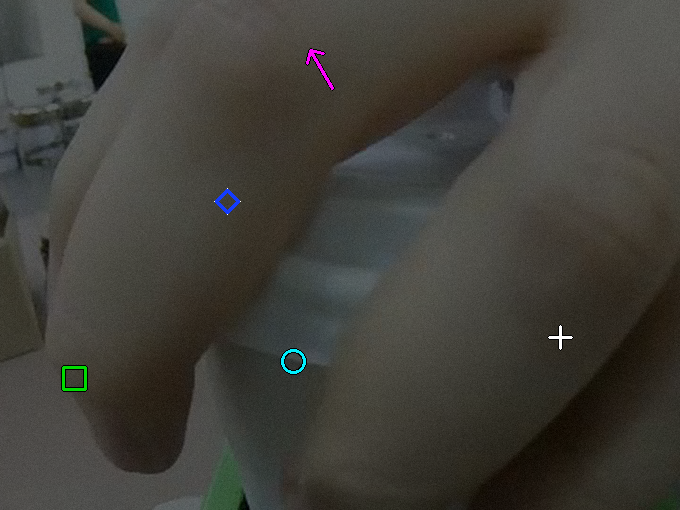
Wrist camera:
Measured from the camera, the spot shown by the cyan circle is 7.7 cm away.
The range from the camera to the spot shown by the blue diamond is 6.7 cm.
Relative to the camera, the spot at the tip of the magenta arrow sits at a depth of 6.3 cm.
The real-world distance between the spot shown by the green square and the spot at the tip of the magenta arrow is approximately 4.4 cm.
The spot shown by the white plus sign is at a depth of 6.2 cm.
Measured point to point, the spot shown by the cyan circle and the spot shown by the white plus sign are 3.0 cm apart.
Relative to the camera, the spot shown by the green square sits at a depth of 7.4 cm.
